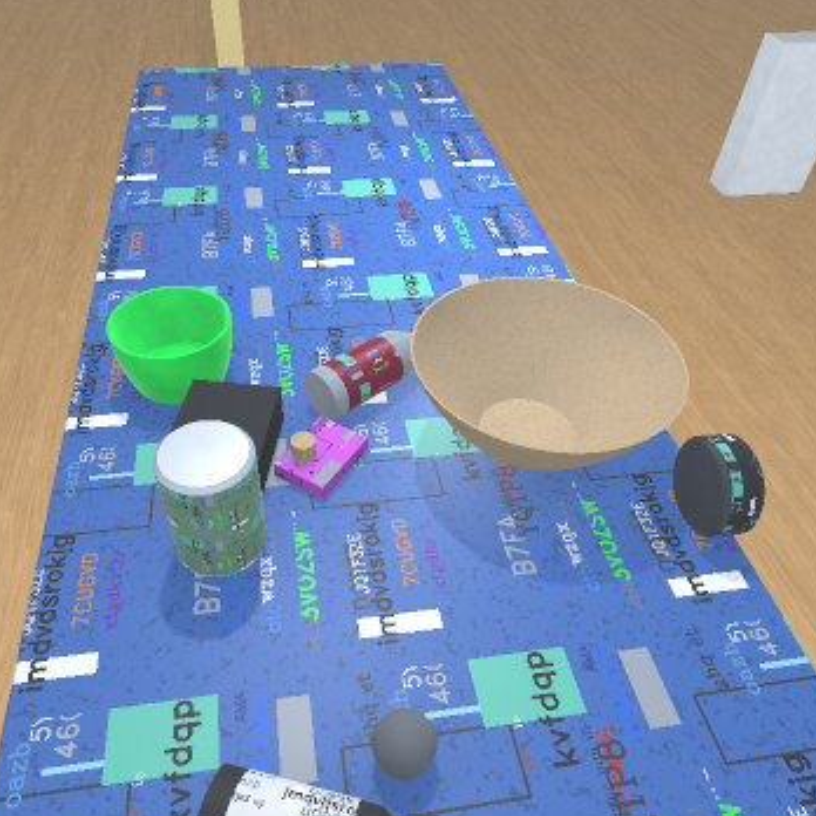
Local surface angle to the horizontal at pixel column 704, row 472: 90 degrees
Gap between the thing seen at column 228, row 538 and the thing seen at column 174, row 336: 13 centimetres
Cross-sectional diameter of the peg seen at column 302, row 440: 2 centimetres
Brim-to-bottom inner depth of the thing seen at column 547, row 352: 10 centimetres
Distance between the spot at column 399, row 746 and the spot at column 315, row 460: 27 centimetres
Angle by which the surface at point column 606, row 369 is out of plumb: 38 degrees
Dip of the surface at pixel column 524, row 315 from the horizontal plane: 57 degrees
